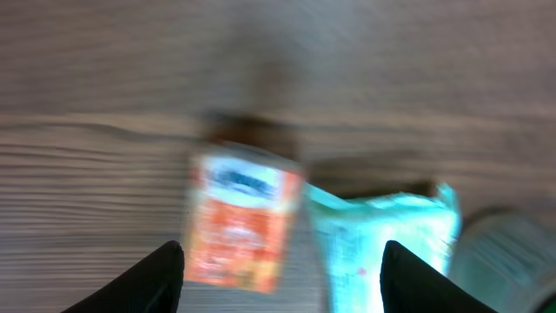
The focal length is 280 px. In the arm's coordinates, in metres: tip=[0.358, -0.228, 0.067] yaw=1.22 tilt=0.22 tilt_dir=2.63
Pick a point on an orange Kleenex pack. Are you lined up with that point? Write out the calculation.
Orange Kleenex pack: at (249, 182)
Where the gripper would land: (273, 203)
Gap right in the image ≈ -0.011 m
Gap up in the image ≈ 0.011 m
Image right, in the arm's axes = (cos(yaw), sin(yaw)) = (cos(1.22), sin(1.22)) = (0.344, 0.939)
Image up, in the arm's axes = (-sin(yaw), cos(yaw)) = (-0.939, 0.344)
Move = gap right * image right + gap up * image up = -0.011 * (0.344, 0.939) + 0.011 * (-0.939, 0.344) = (-0.014, -0.007) m
Goal = tip + move = (0.358, -0.228) + (-0.014, -0.007) = (0.344, -0.235) m
Length of the move = sqrt((-0.014)^2 + (-0.007)^2) = 0.016 m
Lined up (within 0.02 m)? 0.016 < 0.02, so yes
